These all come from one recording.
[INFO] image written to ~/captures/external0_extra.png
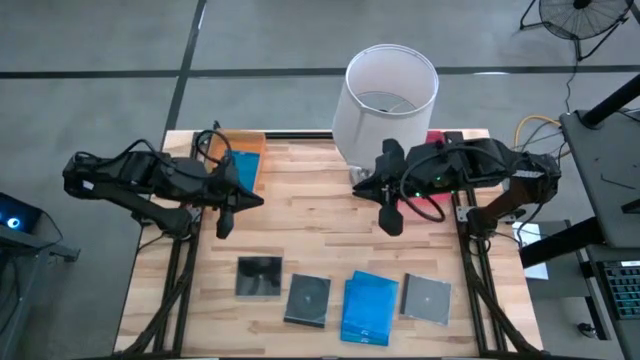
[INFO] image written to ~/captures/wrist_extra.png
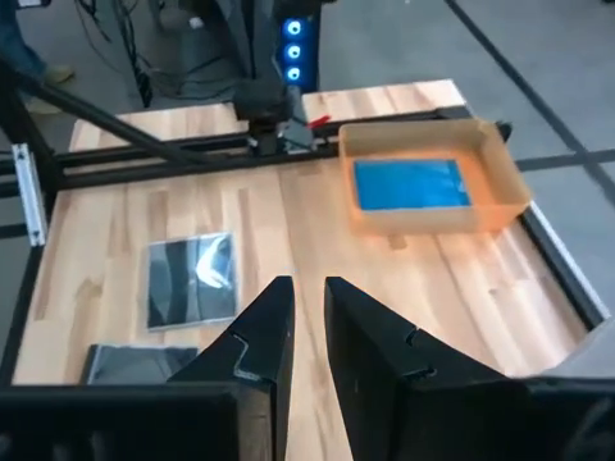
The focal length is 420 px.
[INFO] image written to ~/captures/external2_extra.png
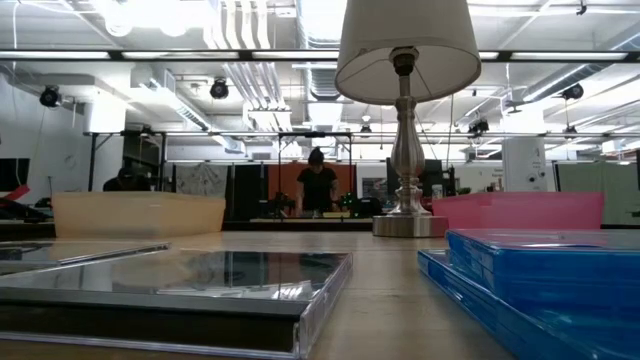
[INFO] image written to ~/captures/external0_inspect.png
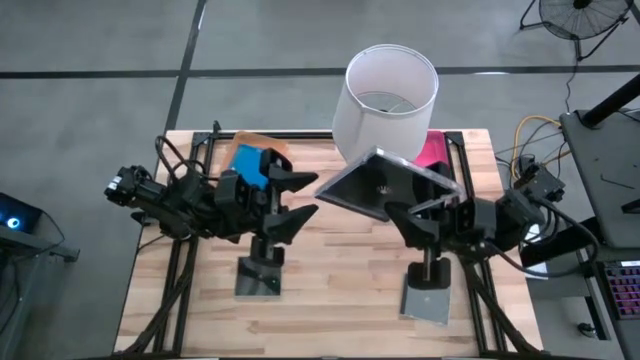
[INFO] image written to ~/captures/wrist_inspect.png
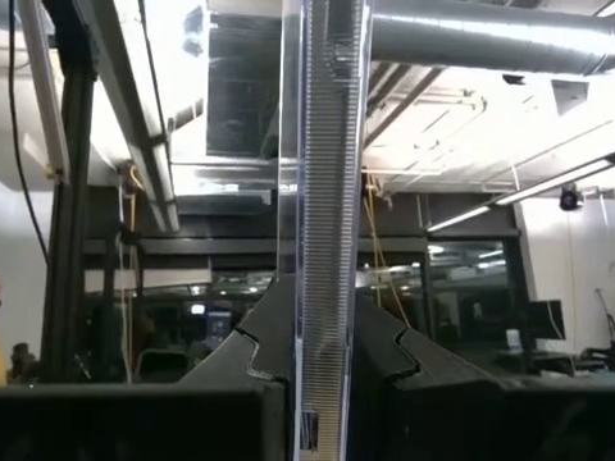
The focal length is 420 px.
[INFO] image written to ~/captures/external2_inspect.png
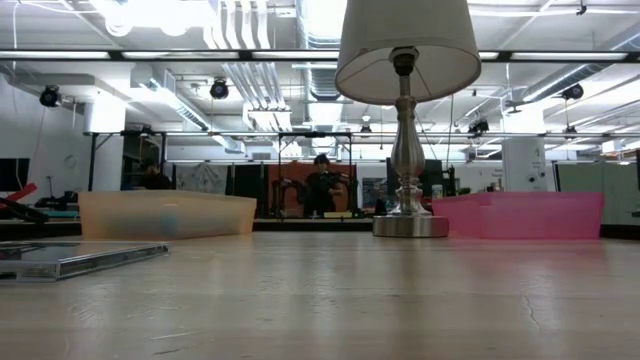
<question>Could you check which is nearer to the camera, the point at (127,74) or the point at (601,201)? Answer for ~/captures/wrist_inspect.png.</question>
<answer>The point at (127,74)</answer>
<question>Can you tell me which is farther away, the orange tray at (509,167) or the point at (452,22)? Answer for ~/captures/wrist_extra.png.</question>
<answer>The point at (452,22)</answer>
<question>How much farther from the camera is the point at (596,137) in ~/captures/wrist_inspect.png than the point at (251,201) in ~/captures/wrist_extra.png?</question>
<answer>3127 millimetres</answer>
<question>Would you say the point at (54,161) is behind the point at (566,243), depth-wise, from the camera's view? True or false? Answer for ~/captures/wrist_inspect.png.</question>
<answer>False</answer>
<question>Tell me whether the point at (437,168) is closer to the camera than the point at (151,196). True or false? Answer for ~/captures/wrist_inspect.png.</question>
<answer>False</answer>
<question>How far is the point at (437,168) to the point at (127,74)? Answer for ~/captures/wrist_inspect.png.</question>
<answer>3383 millimetres</answer>
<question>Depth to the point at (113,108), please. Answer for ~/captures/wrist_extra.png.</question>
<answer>2033 millimetres</answer>
